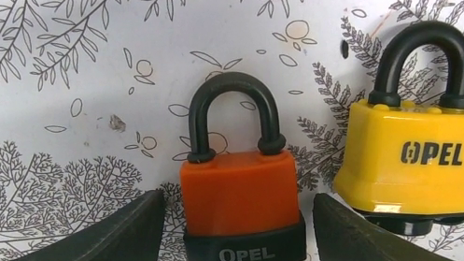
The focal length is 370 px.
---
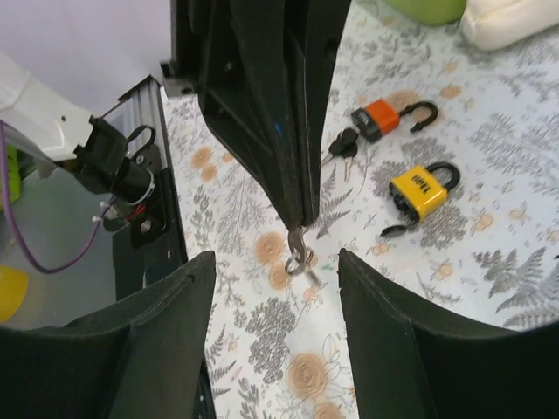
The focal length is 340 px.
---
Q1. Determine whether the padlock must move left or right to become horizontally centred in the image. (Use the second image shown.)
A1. Left

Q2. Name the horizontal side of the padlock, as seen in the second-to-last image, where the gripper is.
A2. Left

